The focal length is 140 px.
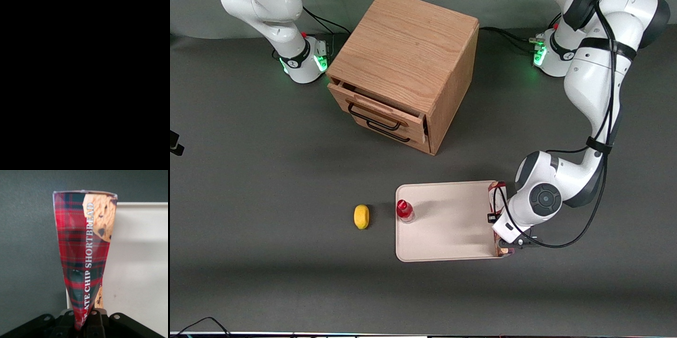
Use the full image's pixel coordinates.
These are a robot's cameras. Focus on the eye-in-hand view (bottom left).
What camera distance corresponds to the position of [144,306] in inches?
8.20

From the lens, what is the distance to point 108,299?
0.21 metres

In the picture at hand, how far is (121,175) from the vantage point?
7.06 inches

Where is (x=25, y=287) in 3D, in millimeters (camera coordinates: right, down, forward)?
(-82, 49, 205)

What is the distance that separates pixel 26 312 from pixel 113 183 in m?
0.22

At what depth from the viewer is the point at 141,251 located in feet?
0.64

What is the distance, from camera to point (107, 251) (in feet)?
0.30

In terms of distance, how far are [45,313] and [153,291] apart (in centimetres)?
16.6

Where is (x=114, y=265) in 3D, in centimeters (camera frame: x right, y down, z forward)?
(4.4, 1.7, 19.8)

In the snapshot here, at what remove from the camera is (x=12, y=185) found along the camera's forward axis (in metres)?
0.18

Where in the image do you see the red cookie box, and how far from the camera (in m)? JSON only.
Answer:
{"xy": [83, 250], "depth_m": 0.083}

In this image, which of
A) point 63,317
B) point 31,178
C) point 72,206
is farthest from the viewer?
point 31,178

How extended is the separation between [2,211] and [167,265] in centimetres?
24.1

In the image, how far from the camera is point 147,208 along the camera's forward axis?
186 millimetres

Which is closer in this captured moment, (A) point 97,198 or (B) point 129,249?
(A) point 97,198

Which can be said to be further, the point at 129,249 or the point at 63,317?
the point at 129,249

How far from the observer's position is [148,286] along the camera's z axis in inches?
8.00

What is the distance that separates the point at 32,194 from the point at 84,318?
0.16 m
